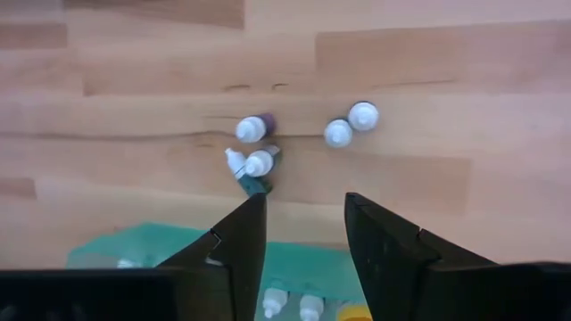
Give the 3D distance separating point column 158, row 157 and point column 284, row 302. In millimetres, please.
Approximately 166 millimetres.
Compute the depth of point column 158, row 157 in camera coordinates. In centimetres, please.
Approximately 26.4 centimetres.
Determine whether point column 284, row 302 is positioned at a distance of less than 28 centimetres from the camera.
Yes.
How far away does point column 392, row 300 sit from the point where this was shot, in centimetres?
Approximately 7.3 centimetres.
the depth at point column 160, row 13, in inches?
Approximately 9.3 inches.
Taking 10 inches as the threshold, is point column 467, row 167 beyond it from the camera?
No.
